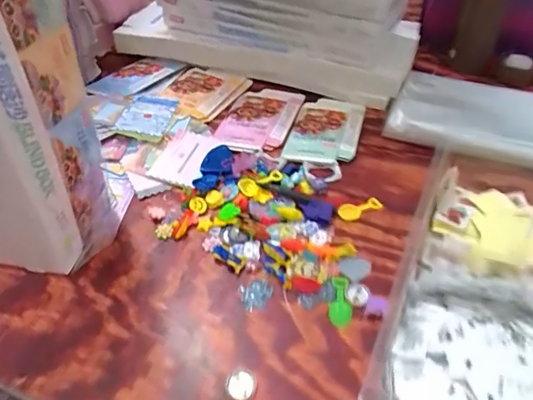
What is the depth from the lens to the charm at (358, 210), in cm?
48.6
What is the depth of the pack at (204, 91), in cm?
65.5
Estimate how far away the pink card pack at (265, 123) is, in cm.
61.1
